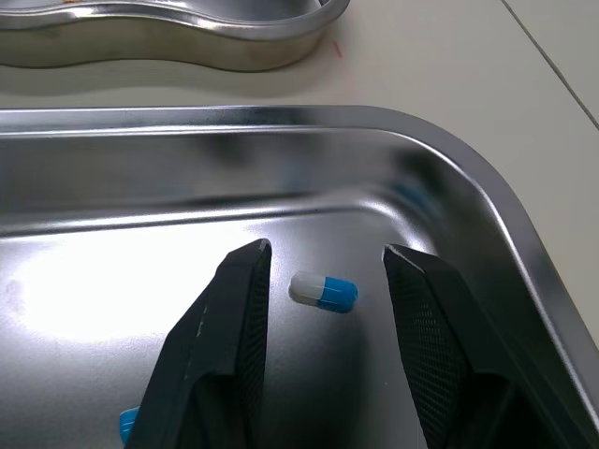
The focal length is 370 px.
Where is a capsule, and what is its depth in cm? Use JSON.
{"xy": [329, 294], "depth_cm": 11.0}
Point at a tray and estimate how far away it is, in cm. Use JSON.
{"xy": [125, 205], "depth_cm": 11.0}
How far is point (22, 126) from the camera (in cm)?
9.4
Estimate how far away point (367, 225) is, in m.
0.12
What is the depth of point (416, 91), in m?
0.17
